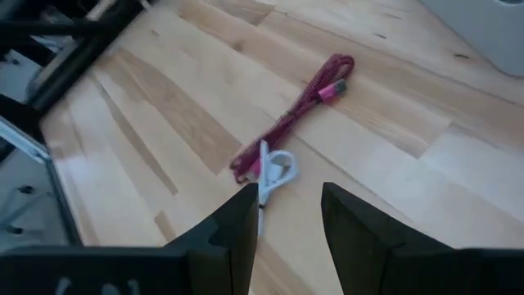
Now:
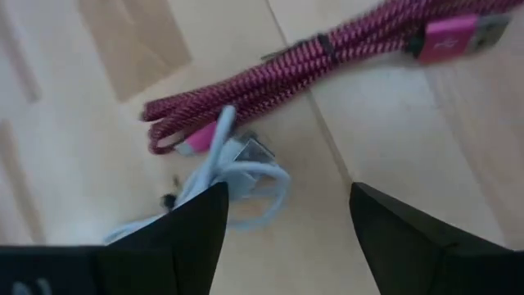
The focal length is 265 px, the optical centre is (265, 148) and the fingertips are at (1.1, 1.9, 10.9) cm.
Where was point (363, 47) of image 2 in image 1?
[302, 108]
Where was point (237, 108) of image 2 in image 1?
[267, 142]
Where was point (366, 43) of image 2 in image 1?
[303, 106]
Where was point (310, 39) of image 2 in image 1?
[284, 114]
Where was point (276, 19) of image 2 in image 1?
[265, 112]
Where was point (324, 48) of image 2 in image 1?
[289, 114]
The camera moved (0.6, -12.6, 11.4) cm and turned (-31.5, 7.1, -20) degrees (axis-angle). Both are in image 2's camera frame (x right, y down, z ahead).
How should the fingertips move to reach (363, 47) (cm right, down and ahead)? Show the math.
Same point in image 1: (302, 108)
Lens distortion: small
Corrected for the turn = (302, 108) rotated by (31.5, -7.1, 20) degrees = (318, -54)
Parallax in y = -54 - 47 = -101 px
Pixels from centre = -54 - 148 = -202 px
Depth = (focal length · move down - pixels from centre · move ahead) / parallax = (265 · (-12.6) - (-202) · 11.4) / (-101) = (-3339 - (-2302.8)) / (-101) = -1036.2 / (-101) = 10.3 cm
Right of the camera = (x - centre x) · depth / focal length = (363 - 265) · 10.3 / 265 = 3.8 cm
Down from the camera = (y - centre y) · depth / focal length = (47 - 148) · 10.3 / 265 = -3.9 cm
Offset = (right, down, depth) - fingertips = (3.8, -3.9, 10.3) - (1.1, 1.9, 10.9) = (2.7, -5.8, -0.6) cm
Between the fingers? no
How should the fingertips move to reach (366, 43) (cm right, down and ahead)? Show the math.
Same point in image 1: (303, 106)
Lens distortion: small
Corrected for the turn = (303, 106) rotated by (31.5, -7.1, 20) degrees = (321, -56)
Parallax in y = -56 - 43 = -99 px
Pixels from centre = -56 - 148 = -204 px
Depth = (focal length · move down - pixels from centre · move ahead) / parallax = (265 · (-12.6) - (-204) · 11.4) / (-99) = (-3339 - (-2325.6)) / (-99) = -1013.4 / (-99) = 10.2 cm
Right of the camera = (x - centre x) · depth / focal length = (366 - 265) · 10.2 / 265 = 3.9 cm
Down from the camera = (y - centre y) · depth / focal length = (43 - 148) · 10.2 / 265 = -4.0 cm
Offset = (right, down, depth) - fingertips = (3.9, -4.0, 10.2) - (1.1, 1.9, 10.9) = (2.8, -5.9, -0.7) cm
Between the fingers? no
